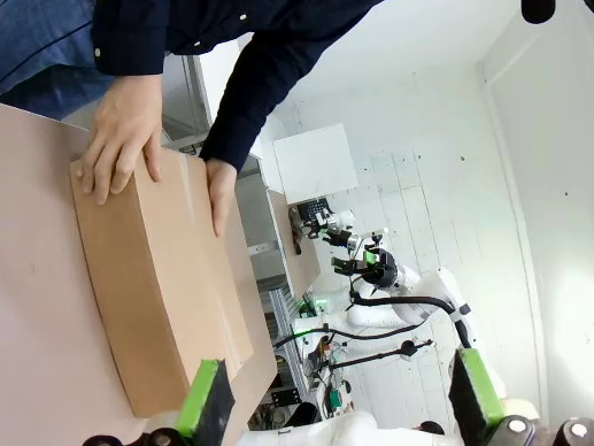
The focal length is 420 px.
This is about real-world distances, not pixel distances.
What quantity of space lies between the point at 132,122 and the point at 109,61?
80 millimetres

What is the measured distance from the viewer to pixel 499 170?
3018 mm

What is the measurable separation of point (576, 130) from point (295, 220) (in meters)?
1.86

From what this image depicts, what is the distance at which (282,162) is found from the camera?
7.751 feet

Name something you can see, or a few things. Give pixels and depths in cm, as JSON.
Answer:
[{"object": "box", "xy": [161, 285], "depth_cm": 47.8}]

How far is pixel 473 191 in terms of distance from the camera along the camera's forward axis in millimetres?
3051

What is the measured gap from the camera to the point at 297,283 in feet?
7.14

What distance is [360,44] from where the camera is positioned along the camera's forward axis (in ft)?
8.21

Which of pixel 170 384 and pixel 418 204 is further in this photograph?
pixel 418 204

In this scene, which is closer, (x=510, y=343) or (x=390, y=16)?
(x=390, y=16)

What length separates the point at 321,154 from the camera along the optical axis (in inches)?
91.13

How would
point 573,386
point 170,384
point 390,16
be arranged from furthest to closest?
point 573,386, point 390,16, point 170,384

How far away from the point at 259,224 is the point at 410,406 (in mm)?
1927

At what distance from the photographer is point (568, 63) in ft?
6.63

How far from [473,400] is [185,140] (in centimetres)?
149.6

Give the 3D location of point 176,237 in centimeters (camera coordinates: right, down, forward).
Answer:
(-16.2, 1.9, 54.6)

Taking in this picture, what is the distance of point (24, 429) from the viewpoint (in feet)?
1.01

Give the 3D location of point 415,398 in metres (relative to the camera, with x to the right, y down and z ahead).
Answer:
(0.951, 1.413, 3.076)
